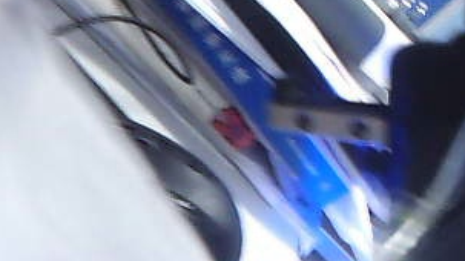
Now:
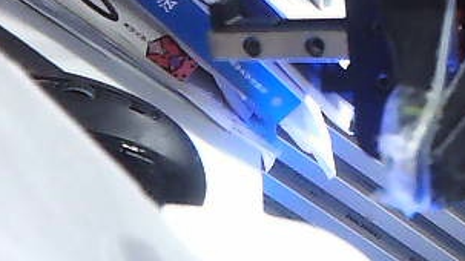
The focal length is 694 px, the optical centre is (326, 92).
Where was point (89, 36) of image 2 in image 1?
[163, 95]
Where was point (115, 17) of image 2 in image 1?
[190, 81]
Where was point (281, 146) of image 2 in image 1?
[320, 234]
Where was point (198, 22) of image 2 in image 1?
[262, 93]
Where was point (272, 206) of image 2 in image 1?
out of view
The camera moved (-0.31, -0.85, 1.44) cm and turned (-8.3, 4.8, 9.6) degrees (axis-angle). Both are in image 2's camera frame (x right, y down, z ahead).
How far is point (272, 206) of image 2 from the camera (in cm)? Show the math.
In image 1: out of view, so can't triangulate
Estimated depth ≈ 89.9 cm
